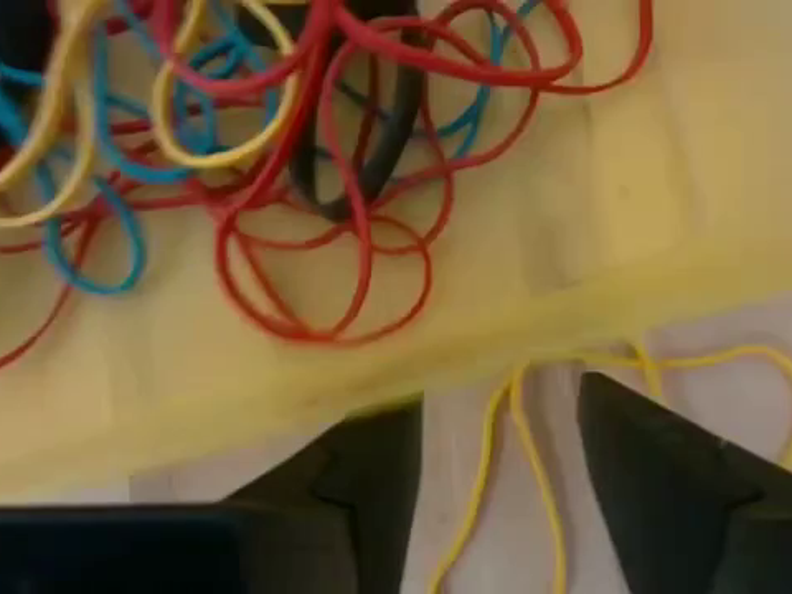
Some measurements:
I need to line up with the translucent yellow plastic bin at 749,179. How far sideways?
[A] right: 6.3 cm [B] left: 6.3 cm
A
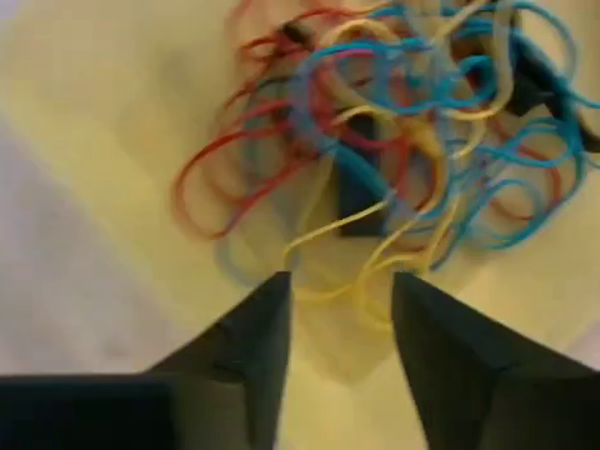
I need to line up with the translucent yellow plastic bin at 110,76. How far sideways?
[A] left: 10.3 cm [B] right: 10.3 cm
A
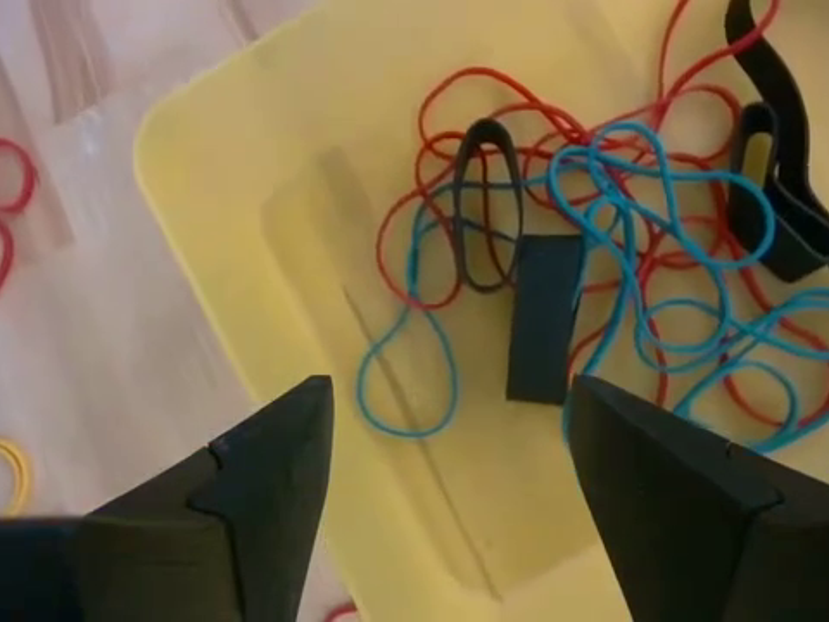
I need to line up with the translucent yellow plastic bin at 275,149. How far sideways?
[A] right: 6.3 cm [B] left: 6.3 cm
B
